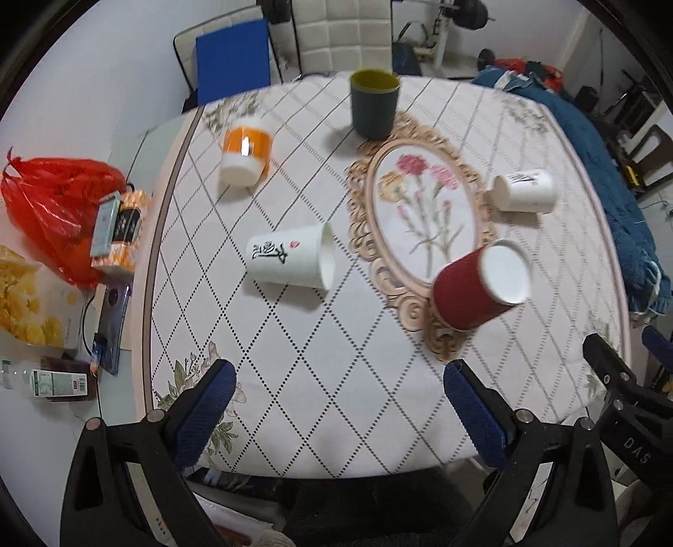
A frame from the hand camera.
**Can you tell if the spot at pixel (351, 448) is closer to the camera than the spot at pixel (417, 205)? True or false?**
True.

**Which is nearer in depth, the spot at pixel (186, 126) or the spot at pixel (133, 245)?**
The spot at pixel (133, 245).

**What's the depth of the spot at pixel (231, 152) in this frame in millimeters? No need to be exact.**
297 millimetres.

**Distance of the spot at pixel (197, 113) from the lens in millimeters? No need to be exact.**
426 millimetres.

